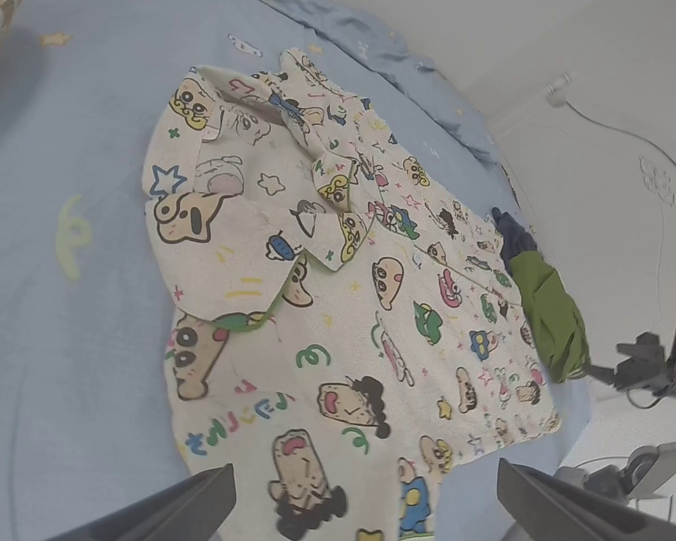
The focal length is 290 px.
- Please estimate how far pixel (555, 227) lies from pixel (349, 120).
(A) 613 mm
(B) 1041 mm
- B
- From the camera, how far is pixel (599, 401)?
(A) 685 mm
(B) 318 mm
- A
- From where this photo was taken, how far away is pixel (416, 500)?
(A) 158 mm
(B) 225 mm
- A
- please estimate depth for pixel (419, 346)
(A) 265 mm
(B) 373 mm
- A
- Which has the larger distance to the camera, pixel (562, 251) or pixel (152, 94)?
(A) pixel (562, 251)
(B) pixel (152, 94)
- A
